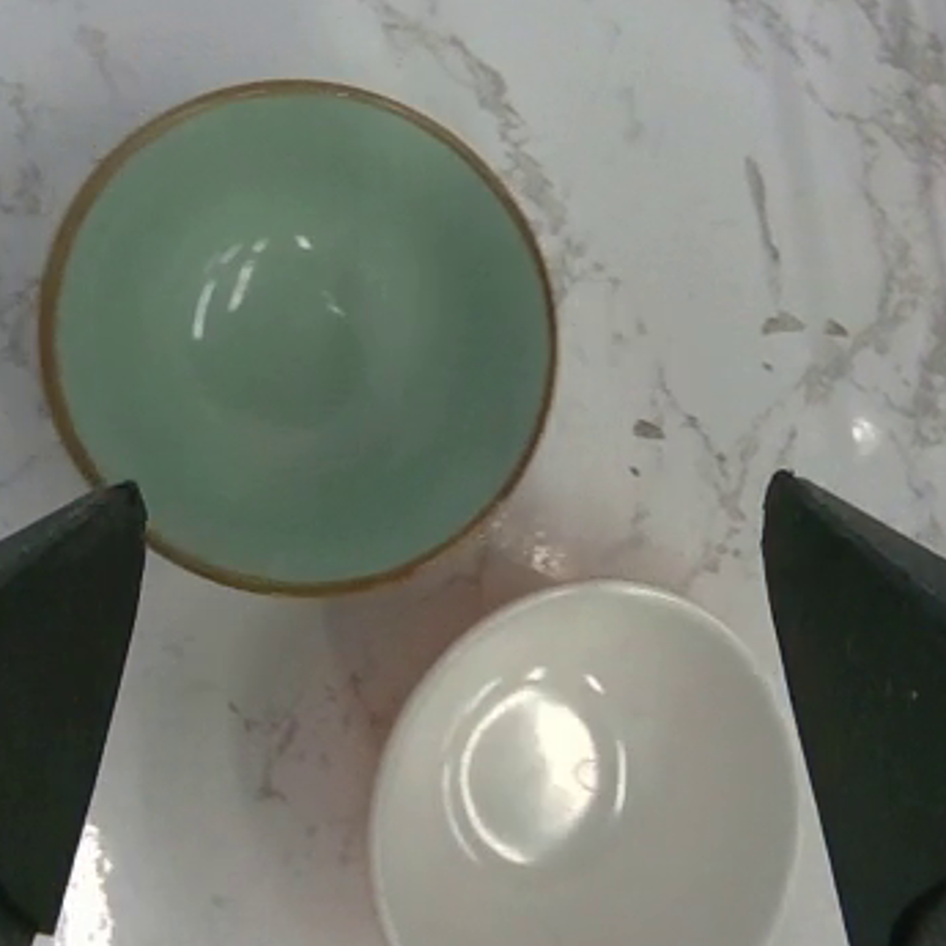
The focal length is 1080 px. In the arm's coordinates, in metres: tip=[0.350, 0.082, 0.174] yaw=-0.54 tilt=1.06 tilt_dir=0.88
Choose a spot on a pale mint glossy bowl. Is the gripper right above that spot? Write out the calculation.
Pale mint glossy bowl: pixel (297, 319)
Where the gripper would land: (326, 520)
Error right in the picture ≈ -0.006 m
Error up in the picture ≈ 0.055 m
Picture right, in the arm's axes = (cos(yaw), sin(yaw)) = (cos(-0.54), sin(-0.54)) = (0.858, -0.514)
Picture up, in the arm's axes = (-sin(yaw), cos(yaw)) = (0.514, 0.858)
Move = error right * picture right + error up * picture up = -0.006 * (0.858, -0.514) + 0.055 * (0.514, 0.858) = (0.023, 0.050) m
New position = tip + move = (0.350, 0.082) + (0.023, 0.050) = (0.373, 0.132) m
Distance to move = sqrt(0.023^2 + 0.050^2) = 0.055 m
Lined up (within 0.02 m)? 0.055 >= 0.02, so no
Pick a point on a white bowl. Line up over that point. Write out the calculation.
White bowl: pixel (585, 826)
Where the gripper would land: (326, 520)
Error right in the picture ≈ 0.086 m
Error up in the picture ≈ -0.089 m
Picture right, in the arm's axes = (cos(yaw), sin(yaw)) = (cos(-0.54), sin(-0.54)) = (0.858, -0.514)
Picture up, in the arm's axes = (-sin(yaw), cos(yaw)) = (0.514, 0.858)
Move = error right * picture right + error up * picture up = 0.086 * (0.858, -0.514) + (-0.089) * (0.514, 0.858) = (0.028, -0.121) m
New position = tip + move = (0.350, 0.082) + (0.028, -0.121) = (0.378, -0.039) m
Distance to move = sqrt(0.028^2 + (-0.121)^2) = 0.124 m
Lined up already (within 0.02 m)? 0.124 >= 0.02, so no
